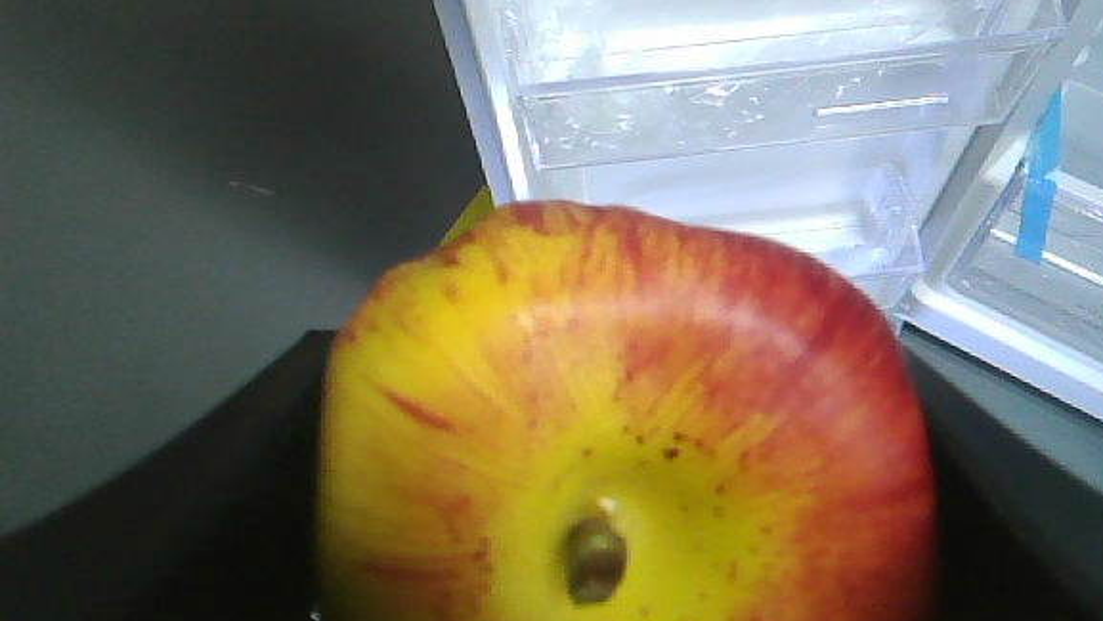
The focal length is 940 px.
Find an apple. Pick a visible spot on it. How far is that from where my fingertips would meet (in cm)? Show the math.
Where the fingertips would meet: at (615, 407), depth ≈ 12.0 cm
Apple: at (622, 432), depth ≈ 8.8 cm
Ahead = object depth − fingertip depth = 8.8 − 12.0 = -3.2 cm
Right of the fingertips ≈ 0.1 cm
Down from the fingertips ≈ -0.6 cm
Distance = √(ahead² + right² + down²) = √((-3.2)² + 0.1² + (-0.6)²) = 3.3 cm
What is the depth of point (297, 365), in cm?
9.9
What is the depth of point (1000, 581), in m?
0.069
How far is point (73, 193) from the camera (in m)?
1.371
